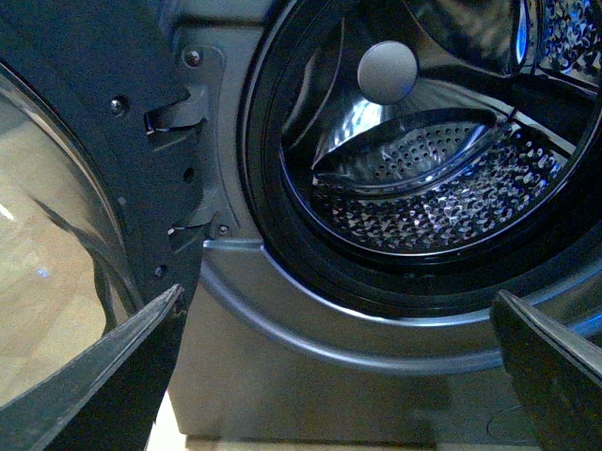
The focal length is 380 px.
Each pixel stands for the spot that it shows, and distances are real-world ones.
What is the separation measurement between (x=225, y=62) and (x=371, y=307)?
290mm

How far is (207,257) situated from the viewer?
1.204 feet

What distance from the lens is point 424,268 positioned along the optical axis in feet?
1.552

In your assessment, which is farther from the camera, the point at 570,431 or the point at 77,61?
the point at 77,61

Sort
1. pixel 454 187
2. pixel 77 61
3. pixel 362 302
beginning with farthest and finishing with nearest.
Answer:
pixel 454 187, pixel 362 302, pixel 77 61

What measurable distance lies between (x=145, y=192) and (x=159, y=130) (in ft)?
0.147

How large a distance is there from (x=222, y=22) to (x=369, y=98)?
521 mm

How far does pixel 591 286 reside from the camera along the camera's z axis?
1.272 feet

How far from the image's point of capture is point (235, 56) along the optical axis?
267mm

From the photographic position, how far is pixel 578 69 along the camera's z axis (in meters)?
0.579

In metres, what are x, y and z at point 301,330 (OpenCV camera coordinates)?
(0.001, 0.113, 0.427)

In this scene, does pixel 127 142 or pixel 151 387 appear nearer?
pixel 151 387

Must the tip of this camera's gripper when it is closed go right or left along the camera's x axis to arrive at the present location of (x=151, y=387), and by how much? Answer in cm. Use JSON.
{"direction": "left", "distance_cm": 4.3}

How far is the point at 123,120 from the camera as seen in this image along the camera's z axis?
21.2cm

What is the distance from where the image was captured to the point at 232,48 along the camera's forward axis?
26.3cm

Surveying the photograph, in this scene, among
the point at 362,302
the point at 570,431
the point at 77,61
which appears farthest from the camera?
the point at 362,302

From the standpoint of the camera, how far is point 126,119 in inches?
8.40

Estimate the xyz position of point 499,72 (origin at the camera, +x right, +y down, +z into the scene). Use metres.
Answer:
(0.378, -0.300, 0.704)

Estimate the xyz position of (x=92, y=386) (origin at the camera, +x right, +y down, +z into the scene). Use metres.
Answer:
(-0.036, 0.027, 0.064)

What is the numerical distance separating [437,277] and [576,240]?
0.146 meters

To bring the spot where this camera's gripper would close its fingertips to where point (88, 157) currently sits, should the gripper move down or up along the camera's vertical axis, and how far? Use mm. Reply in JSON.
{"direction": "up", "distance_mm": 57}

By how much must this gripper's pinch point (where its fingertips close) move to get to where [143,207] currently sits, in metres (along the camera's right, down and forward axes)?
(-0.111, -0.034, 0.138)

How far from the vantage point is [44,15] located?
0.163m

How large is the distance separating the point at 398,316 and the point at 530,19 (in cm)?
58.2

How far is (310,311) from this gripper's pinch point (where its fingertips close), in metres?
0.318

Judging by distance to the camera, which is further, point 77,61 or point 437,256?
point 437,256

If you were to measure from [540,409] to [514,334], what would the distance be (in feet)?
0.054
